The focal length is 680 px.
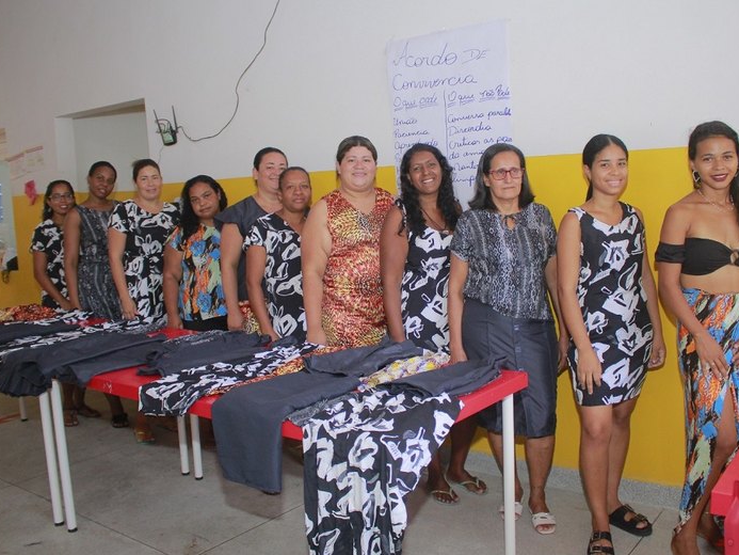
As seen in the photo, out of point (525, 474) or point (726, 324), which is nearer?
point (726, 324)

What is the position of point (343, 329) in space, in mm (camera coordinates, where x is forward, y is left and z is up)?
(3116, 116, -235)

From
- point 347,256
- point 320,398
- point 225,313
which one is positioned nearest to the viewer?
point 320,398

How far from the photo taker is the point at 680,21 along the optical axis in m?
2.66

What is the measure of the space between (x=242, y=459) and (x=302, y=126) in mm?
2478

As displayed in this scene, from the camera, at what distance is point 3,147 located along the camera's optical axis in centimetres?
707

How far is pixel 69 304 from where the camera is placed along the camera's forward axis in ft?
15.7

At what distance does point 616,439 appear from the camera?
2.80 metres

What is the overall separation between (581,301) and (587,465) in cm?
64

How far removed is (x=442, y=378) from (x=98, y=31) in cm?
456

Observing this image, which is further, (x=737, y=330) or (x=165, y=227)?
(x=165, y=227)

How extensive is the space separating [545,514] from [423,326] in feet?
3.10

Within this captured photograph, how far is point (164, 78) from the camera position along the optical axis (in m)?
4.92

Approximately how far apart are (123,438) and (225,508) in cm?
144

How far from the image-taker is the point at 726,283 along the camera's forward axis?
7.96 feet

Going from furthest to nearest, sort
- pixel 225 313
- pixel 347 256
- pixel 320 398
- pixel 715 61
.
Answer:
pixel 225 313
pixel 347 256
pixel 715 61
pixel 320 398

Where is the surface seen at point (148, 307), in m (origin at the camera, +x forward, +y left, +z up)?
(4.33, 1.38, -0.19)

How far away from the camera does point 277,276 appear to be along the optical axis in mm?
3427

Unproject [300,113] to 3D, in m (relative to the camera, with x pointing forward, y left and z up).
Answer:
(4.09, 0.41, 0.98)

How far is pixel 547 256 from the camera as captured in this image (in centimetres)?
275

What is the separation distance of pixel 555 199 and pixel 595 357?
0.85m

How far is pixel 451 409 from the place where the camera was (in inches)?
79.4

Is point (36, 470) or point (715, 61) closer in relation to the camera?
point (715, 61)
